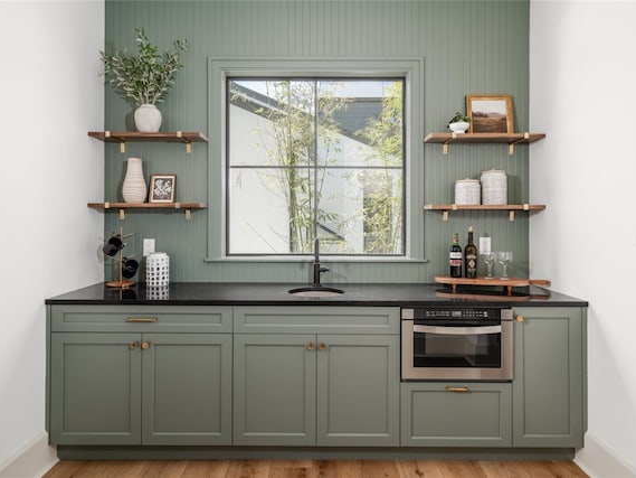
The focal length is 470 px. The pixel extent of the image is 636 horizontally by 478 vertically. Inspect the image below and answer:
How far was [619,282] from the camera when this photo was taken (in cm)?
228

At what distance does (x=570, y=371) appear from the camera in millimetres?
2554

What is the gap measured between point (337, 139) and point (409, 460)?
2.31 m

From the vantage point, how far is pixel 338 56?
324 centimetres

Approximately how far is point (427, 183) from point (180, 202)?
1.72m

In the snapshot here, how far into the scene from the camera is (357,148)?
3.74 m

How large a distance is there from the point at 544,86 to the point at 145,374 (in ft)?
9.79

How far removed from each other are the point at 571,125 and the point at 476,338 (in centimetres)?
134

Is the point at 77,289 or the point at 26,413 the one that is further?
the point at 77,289

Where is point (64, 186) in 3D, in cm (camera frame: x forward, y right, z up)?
(279, -149, 31)

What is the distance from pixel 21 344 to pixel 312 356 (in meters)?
1.48

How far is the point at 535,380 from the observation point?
257 cm

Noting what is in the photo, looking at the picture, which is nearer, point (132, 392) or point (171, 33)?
point (132, 392)

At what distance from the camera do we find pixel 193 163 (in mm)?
3284

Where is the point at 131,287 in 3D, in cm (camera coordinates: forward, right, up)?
(310, -122, -32)

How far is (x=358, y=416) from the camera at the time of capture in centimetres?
260

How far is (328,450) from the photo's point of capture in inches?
105

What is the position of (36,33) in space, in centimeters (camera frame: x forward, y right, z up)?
(249, -148, 108)

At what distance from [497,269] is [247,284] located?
5.67 ft

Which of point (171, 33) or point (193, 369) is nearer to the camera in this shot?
point (193, 369)

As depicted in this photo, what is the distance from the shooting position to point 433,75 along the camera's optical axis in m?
3.25
